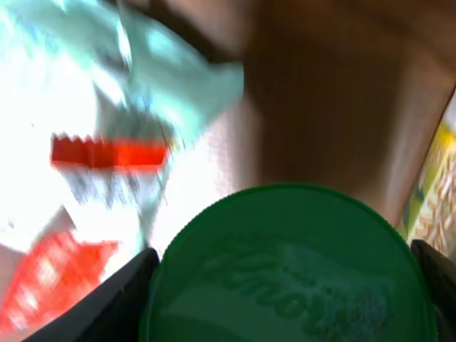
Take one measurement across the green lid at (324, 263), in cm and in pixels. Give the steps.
Actual size ≈ 5.8 cm
Edge pixels: (161, 263), (415, 263)
Size in the image = 415 - 161 = 254 px
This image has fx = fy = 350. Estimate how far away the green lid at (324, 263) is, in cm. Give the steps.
Distance from the camera = focal length * actual size / size in the image = 350 * 5.8 / 254 = 8.0 cm
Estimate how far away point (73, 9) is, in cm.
11.0
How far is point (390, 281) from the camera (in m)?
0.08
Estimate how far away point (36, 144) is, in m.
0.12
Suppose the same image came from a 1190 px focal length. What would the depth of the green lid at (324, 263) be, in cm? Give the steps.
Distance from the camera = focal length * actual size / size in the image = 1190 * 5.8 / 254 = 27.2 cm
